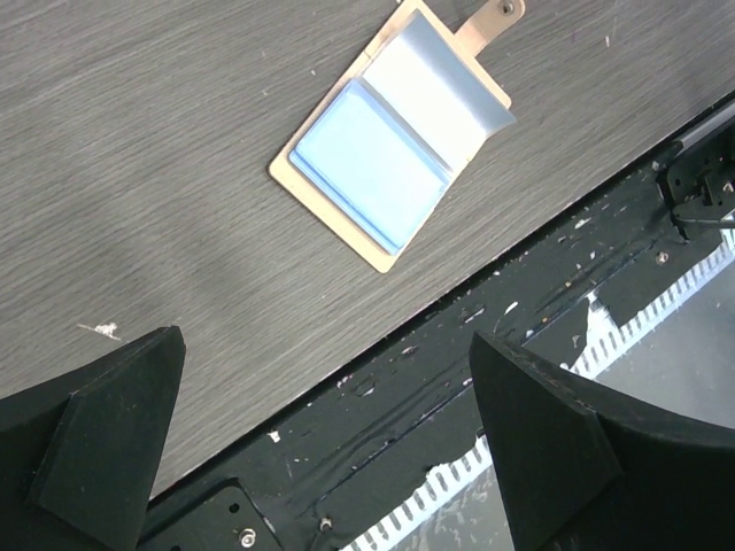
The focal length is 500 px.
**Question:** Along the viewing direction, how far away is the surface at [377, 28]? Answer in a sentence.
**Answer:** The surface at [377, 28] appears at a camera distance of 0.323 m.

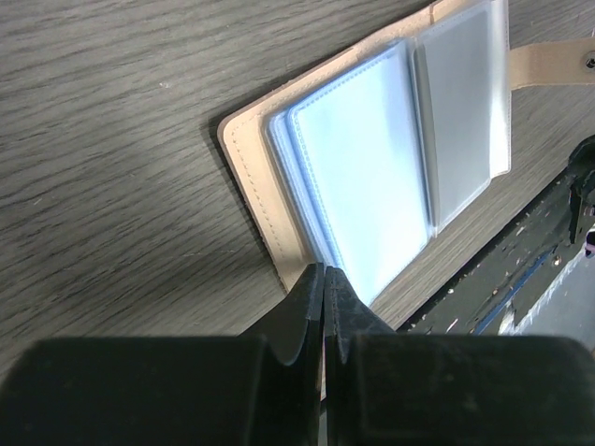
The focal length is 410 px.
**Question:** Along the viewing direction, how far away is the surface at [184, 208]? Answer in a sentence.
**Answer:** The surface at [184, 208] appears at a camera distance of 0.121 m.

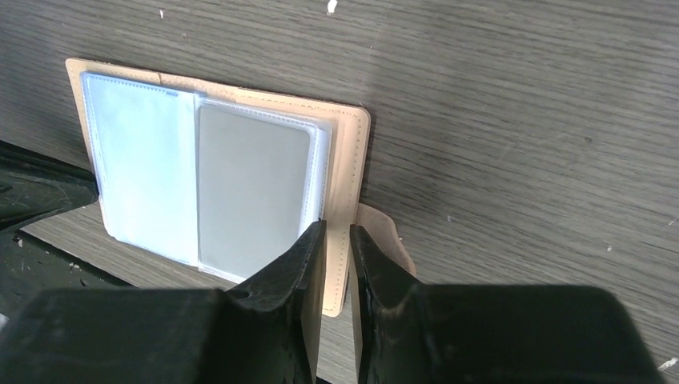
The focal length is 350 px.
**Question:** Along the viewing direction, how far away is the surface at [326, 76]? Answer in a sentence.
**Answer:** The surface at [326, 76] appears at a camera distance of 0.137 m.

